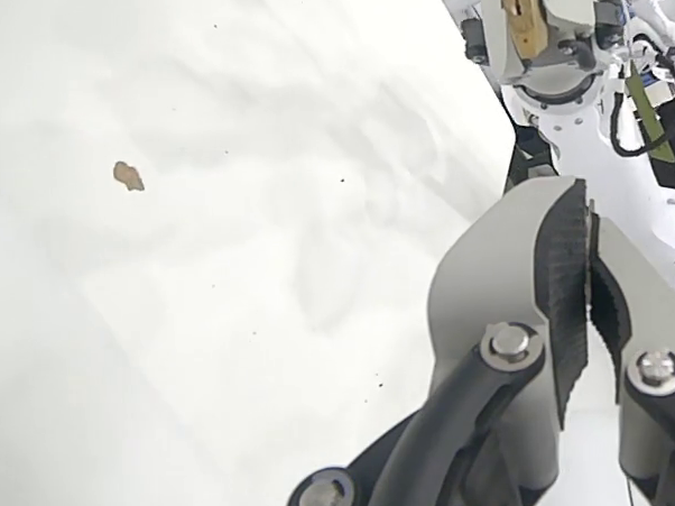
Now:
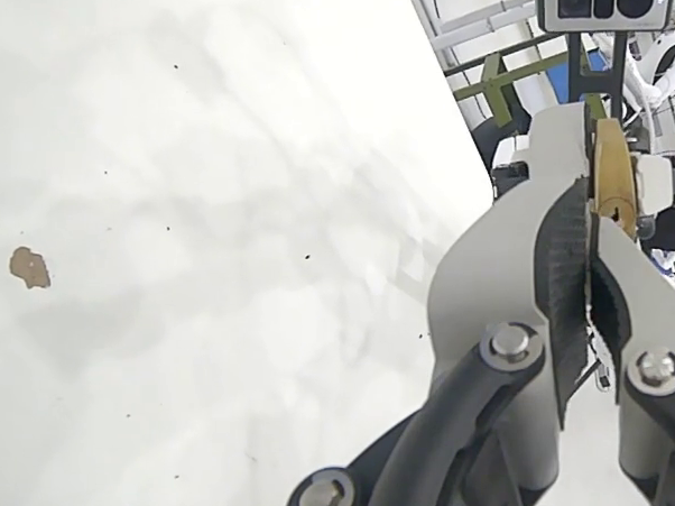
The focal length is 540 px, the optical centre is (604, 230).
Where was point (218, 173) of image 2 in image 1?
[260, 108]
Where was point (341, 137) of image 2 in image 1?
[363, 80]
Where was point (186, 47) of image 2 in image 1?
[222, 7]
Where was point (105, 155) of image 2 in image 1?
[172, 92]
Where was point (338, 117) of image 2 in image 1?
[358, 63]
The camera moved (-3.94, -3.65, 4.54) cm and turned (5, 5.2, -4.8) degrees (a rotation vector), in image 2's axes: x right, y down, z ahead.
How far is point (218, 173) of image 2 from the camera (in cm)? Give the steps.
In image 1: (260, 108)
Lens distortion: too large to triangulate
Estimated depth: about 25.7 cm
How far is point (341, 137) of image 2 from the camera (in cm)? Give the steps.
In image 1: (363, 80)
Lens distortion: small
Corrected for the turn = (363, 80) rotated by (-5, -5.2, 4.8) degrees = (320, 102)
Shift in y = 102 - 137 = -35 px
Pixels from centre = 102 - 230 = -128 px
Depth = (focal length * move down - pixels from centre * move ahead) / shift = (540 * (-3.65) - (-128) * 4.54) / (-35) = (-1971 - (-581.12)) / (-35) = -1389.88 / (-35) = 39.7 cm
